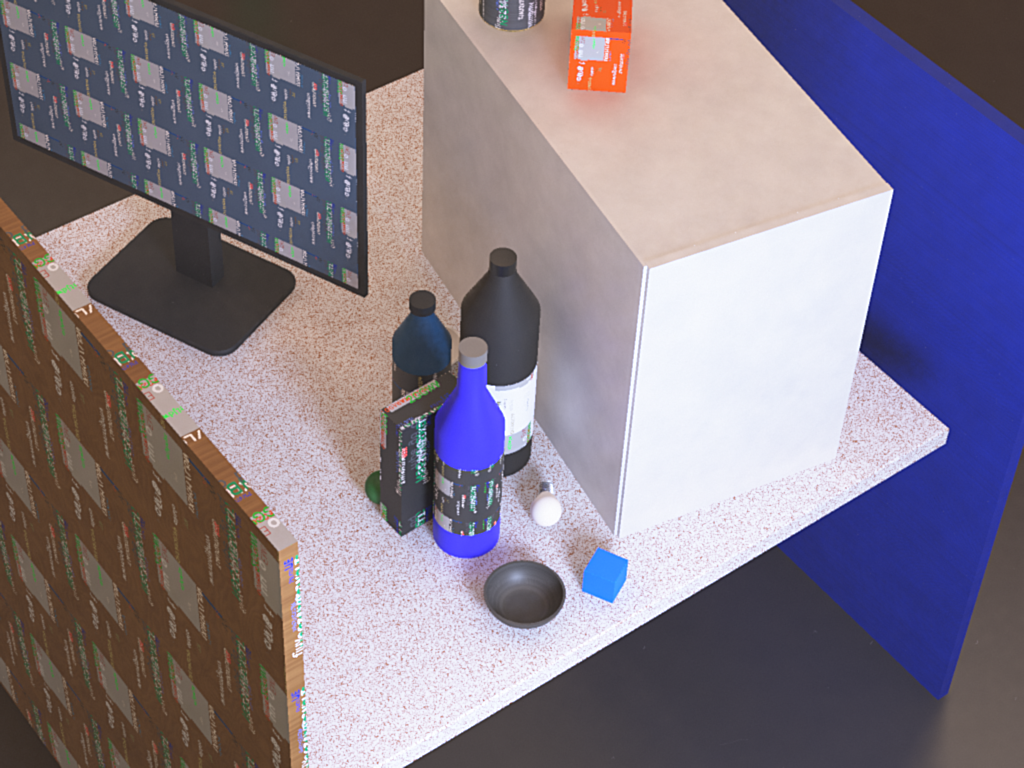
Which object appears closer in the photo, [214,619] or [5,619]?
[214,619]

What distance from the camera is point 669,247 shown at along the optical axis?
89.72 inches

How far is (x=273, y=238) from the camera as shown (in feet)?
8.71

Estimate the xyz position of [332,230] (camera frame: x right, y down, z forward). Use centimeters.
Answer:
(-20.6, -17.6, 258.8)

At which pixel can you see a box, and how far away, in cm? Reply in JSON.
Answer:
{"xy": [600, 45], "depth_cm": 239.9}

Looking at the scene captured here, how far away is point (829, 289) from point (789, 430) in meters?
0.22

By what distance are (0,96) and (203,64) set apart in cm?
164.8

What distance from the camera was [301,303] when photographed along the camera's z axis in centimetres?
280.2

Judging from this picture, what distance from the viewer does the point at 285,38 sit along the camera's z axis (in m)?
4.20

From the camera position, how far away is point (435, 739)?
238.1cm

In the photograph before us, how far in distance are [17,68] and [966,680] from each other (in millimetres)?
1580

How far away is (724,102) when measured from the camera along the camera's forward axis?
8.004 feet

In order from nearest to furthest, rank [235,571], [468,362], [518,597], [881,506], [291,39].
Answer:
[235,571], [468,362], [518,597], [881,506], [291,39]

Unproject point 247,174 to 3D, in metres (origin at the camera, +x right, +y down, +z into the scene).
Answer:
(-0.305, -0.242, 2.605)

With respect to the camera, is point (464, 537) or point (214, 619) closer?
point (214, 619)

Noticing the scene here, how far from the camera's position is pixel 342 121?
245.9cm

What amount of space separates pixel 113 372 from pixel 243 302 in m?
0.66

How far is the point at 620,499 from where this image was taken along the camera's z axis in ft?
8.27
